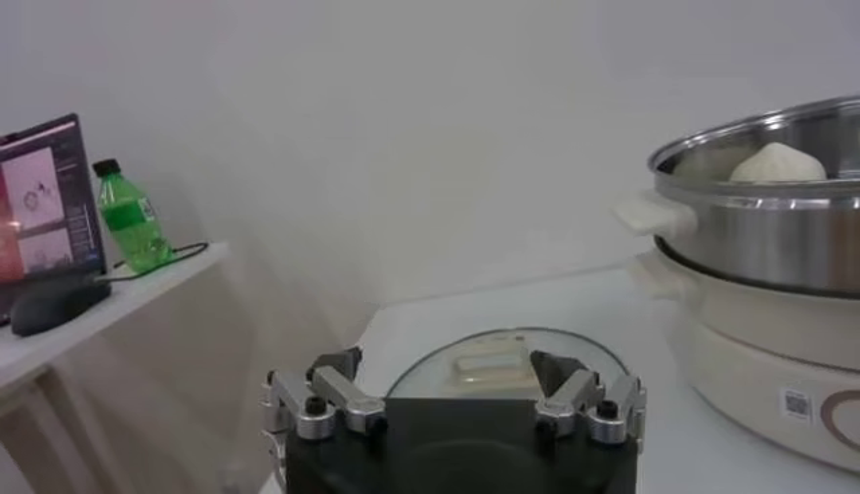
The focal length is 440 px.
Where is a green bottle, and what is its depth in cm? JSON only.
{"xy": [132, 214], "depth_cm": 62.3}
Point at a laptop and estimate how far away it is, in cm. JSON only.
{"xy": [47, 195], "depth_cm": 71.2}
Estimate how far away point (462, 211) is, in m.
0.736
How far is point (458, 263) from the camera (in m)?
0.772
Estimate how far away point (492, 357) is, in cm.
50.8
